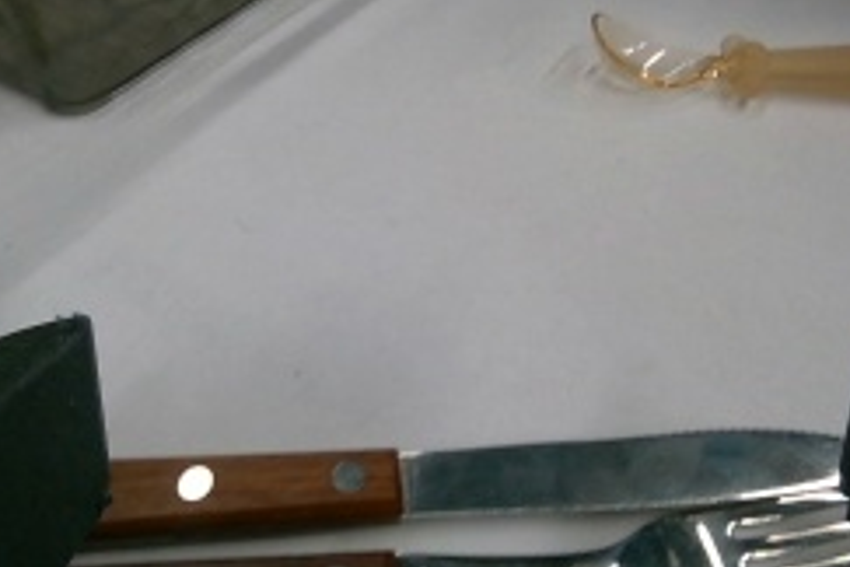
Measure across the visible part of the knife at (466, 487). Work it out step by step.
Real span ≈ 1.2 cm
Endpoints: (465, 450), (468, 513)
Span in the image = √((468 − 465)² + (513 − 450)²) = 63 px
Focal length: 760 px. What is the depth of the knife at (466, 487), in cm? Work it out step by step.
Distance from the camera = focal length × real span / span in the image = 760 × 1.2 / 63 = 14.5 cm
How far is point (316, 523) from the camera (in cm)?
13.7
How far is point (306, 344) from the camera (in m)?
0.169
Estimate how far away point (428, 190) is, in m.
0.206
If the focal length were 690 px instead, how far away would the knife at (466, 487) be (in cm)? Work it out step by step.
Distance from the camera = focal length × real span / span in the image = 690 × 1.2 / 63 = 13.1 cm
